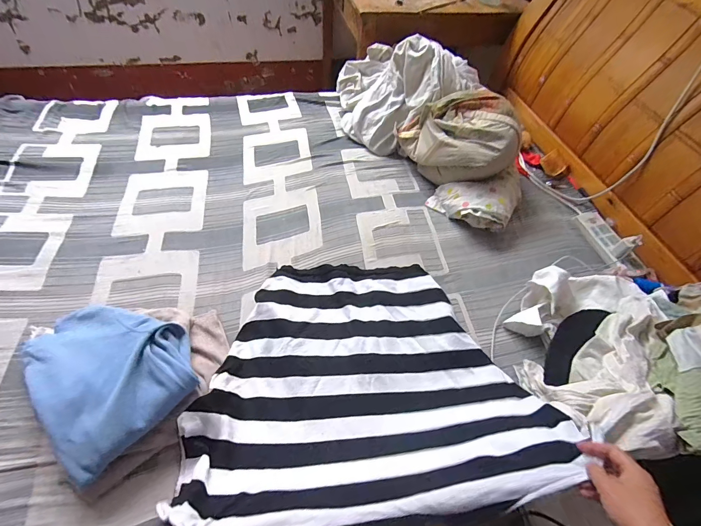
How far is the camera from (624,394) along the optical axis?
0.59 m

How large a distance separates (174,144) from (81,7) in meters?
1.51

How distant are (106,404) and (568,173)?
141.2 cm

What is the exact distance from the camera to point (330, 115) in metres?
1.27

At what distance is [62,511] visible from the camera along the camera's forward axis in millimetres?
534

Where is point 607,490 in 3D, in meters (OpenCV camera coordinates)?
(0.315, 0.278, 0.416)

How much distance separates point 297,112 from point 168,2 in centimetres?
134.2

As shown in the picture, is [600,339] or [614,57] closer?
[600,339]

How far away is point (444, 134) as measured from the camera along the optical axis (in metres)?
0.98

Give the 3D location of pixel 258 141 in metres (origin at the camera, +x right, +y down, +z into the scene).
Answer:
(-0.314, -0.413, 1.157)

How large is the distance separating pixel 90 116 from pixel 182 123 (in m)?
0.32

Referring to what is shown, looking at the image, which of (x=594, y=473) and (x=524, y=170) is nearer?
(x=594, y=473)

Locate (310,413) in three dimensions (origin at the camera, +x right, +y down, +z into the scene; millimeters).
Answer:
(-75, 284, 642)

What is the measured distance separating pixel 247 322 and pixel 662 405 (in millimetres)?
794

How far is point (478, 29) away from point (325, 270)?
49.81 inches

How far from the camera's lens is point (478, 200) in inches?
36.75

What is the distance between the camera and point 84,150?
42.31 inches

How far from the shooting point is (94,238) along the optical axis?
2.849ft

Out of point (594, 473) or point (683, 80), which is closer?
point (594, 473)

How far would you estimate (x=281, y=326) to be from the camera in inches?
28.88

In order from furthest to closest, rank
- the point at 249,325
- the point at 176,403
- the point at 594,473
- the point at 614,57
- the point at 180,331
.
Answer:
the point at 614,57 > the point at 249,325 > the point at 180,331 > the point at 176,403 > the point at 594,473

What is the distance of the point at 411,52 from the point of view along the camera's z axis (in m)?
1.08

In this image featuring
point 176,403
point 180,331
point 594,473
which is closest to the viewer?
point 594,473
